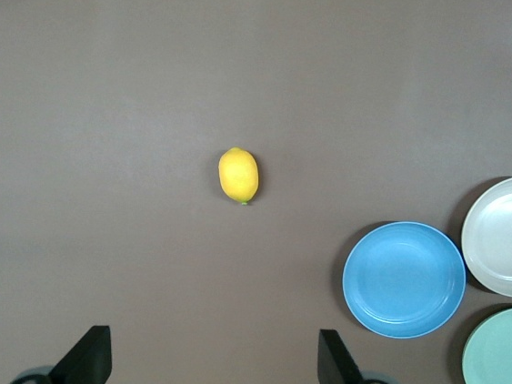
Query: need to line the fingers up with the lemon near x=237, y=166, which way, left or right?
Result: right
Query: Distance from the jaw tips to the lemon near x=237, y=166 along the approach axis?
Result: 39.8 centimeters
